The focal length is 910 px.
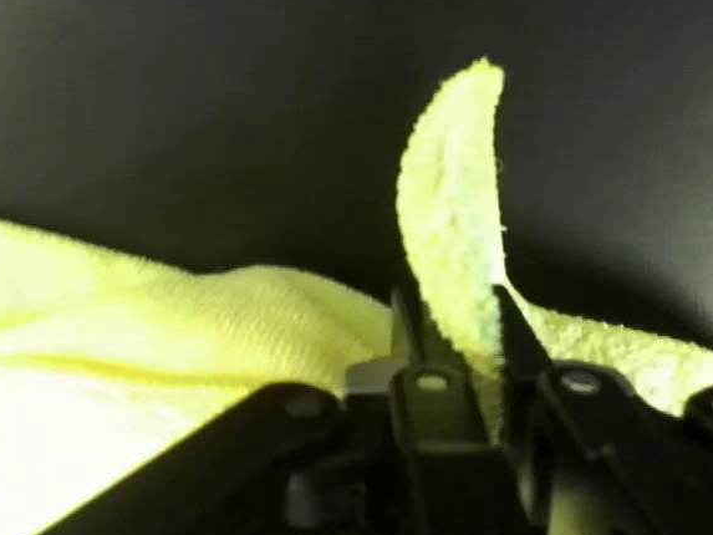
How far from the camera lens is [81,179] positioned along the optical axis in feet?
0.788

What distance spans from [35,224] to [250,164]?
0.210 ft

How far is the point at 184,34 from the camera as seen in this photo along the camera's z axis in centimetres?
22.4

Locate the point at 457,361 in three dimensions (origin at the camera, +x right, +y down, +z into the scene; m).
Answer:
(0.015, 0.014, 0.143)

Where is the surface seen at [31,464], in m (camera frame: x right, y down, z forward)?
(-0.086, 0.052, 0.239)

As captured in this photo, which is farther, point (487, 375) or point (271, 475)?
point (487, 375)

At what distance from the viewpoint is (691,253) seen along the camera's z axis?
23.1cm

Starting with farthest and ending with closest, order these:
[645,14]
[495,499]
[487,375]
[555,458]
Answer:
[645,14], [487,375], [555,458], [495,499]

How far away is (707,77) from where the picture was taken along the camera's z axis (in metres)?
0.216

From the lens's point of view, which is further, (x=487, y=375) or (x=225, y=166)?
(x=225, y=166)

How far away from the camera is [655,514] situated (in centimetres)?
9.8

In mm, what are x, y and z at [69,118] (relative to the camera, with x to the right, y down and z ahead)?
(-76, -39, 235)

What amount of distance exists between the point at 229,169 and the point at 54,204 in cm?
5.1

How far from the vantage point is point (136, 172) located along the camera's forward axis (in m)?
0.238

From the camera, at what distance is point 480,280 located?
0.160 meters

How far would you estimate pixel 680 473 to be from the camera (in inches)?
4.15

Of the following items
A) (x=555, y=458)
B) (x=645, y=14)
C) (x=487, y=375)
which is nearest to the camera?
(x=555, y=458)

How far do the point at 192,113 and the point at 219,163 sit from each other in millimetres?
15

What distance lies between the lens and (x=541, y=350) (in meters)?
0.146

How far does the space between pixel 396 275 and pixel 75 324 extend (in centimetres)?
8.5

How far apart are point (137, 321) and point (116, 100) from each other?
58 mm

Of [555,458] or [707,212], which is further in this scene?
[707,212]

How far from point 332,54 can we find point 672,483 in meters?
0.146
